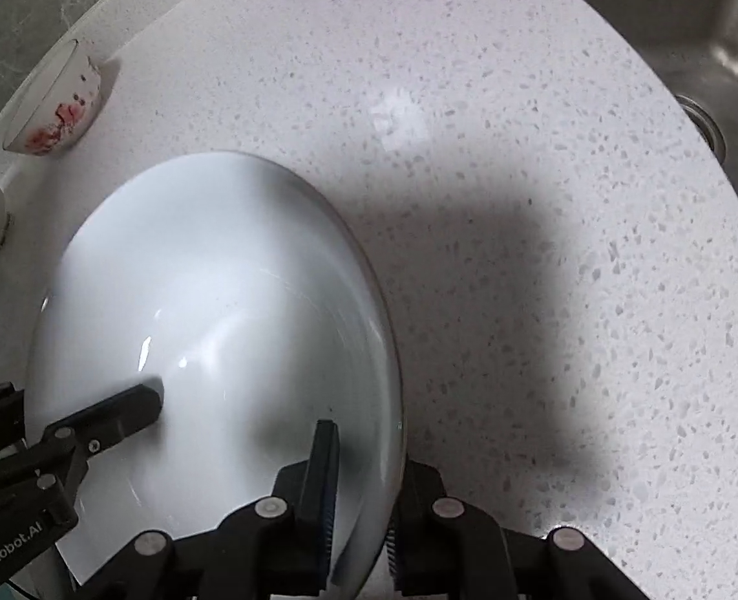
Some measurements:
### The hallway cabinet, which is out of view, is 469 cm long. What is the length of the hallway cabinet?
The hallway cabinet is 469 cm long.

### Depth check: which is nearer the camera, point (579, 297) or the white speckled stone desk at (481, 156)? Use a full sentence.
Weighing point (579, 297) against the white speckled stone desk at (481, 156) for camera distance, the nearer is point (579, 297).

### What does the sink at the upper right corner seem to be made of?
The sink seems to be made of stainless steel.

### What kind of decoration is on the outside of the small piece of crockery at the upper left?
It has a reddish-pink floral decoration on its outside.

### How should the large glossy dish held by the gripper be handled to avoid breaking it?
Grip the rim firmly but gently

